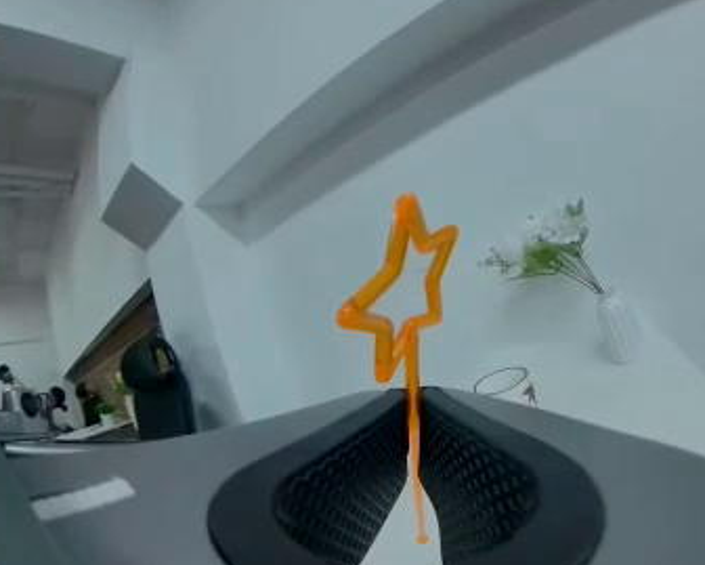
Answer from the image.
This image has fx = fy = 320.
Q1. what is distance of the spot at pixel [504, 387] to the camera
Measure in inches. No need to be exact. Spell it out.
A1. Fifteen inches.

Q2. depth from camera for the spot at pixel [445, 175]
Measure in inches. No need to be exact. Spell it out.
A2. Twenty-five inches.

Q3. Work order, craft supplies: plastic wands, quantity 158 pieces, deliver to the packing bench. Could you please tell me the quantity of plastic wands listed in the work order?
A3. 158 pieces

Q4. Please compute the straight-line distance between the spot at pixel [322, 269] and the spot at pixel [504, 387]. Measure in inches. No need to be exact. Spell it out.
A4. Twenty-three inches.

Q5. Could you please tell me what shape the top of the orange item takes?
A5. A star outline

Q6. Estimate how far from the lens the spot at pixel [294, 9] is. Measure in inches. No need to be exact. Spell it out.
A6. Twenty-five inches.

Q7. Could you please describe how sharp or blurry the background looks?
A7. The background looks somewhat soft and blurry.

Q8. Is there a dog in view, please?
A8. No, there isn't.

